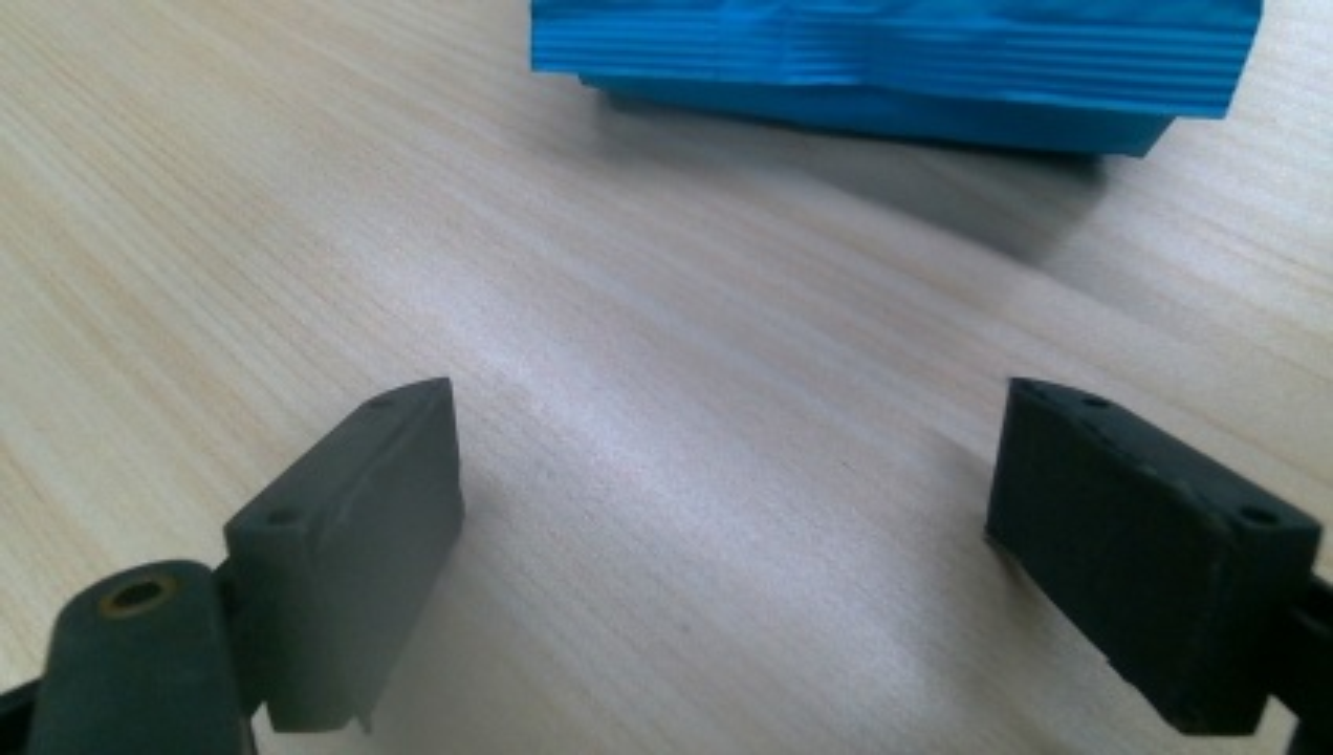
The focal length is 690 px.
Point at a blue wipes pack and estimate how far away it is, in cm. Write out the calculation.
Location: (1029, 73)
Endpoints: (583, 77), (1237, 77)
Apparent size = 1237 - 583 = 654 px
Actual size ≈ 10.1 cm
Depth = focal length × actual size / apparent size = 690 × 10.1 / 654 = 10.7 cm
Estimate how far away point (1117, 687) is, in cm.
9.1
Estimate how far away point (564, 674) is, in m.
0.093
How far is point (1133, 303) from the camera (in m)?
0.120
